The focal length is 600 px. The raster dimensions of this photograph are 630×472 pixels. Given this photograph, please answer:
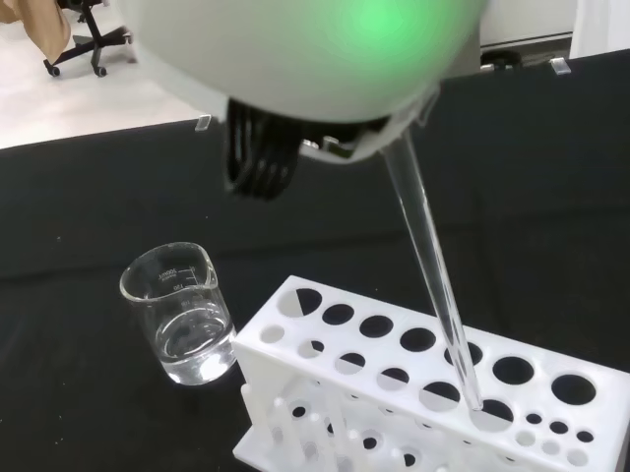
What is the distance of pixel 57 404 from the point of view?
0.50 m

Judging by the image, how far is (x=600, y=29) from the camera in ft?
4.89

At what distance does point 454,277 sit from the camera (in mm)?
533

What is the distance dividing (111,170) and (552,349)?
0.61m

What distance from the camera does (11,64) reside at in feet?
12.88

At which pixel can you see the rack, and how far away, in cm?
(414, 393), 33.3 cm

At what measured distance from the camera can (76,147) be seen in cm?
89.7

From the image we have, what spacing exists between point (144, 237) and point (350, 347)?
14.87 inches

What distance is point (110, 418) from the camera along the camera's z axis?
0.48m

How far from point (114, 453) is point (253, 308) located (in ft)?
0.54

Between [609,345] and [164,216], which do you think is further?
[164,216]

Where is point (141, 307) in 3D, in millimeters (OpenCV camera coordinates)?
(-127, 51, 434)

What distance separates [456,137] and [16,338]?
20.59 inches

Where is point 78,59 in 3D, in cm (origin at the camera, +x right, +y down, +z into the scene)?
(-147.9, -110.1, 375.0)

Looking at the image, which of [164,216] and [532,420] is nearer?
[532,420]

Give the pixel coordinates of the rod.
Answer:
(433,265)

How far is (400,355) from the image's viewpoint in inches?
14.05

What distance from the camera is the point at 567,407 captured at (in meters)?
0.31

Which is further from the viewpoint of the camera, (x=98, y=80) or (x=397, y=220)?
(x=98, y=80)
